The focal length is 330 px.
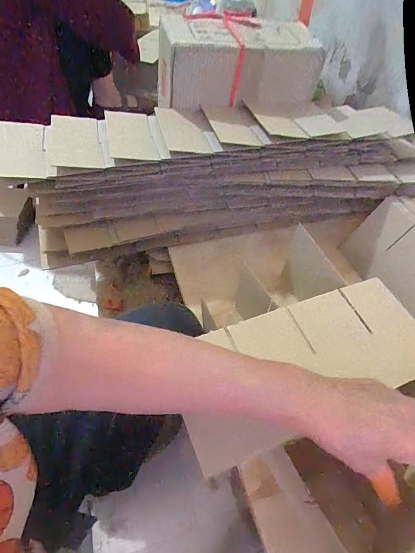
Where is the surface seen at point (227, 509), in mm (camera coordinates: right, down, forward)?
(40, 475, 662)

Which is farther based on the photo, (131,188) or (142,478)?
(142,478)

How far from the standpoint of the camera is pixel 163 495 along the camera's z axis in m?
0.668

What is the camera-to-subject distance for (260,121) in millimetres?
581

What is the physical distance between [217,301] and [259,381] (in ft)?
0.997

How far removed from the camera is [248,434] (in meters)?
0.305

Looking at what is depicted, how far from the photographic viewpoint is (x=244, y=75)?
0.559 meters

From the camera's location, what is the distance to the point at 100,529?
0.625 meters

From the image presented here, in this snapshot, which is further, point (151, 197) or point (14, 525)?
point (151, 197)

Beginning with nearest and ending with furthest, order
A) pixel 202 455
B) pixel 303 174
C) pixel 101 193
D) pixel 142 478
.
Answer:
pixel 202 455
pixel 101 193
pixel 303 174
pixel 142 478

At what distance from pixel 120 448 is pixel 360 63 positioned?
3.996 ft

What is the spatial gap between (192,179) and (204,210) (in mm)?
69

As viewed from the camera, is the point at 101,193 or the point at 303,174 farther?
the point at 303,174

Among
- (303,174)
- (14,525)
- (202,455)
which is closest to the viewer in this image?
(14,525)

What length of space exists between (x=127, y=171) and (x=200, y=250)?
0.208m

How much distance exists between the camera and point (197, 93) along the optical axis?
56.8cm

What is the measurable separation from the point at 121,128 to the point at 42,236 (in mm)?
237

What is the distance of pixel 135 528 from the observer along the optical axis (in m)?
0.639

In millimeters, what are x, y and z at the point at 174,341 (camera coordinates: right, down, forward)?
(-28, 55, 274)

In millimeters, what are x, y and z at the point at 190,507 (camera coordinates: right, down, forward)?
(-35, 471, 662)

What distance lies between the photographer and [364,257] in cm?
60.9

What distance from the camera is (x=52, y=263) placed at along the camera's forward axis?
0.576 metres

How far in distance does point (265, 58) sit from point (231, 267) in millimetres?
365
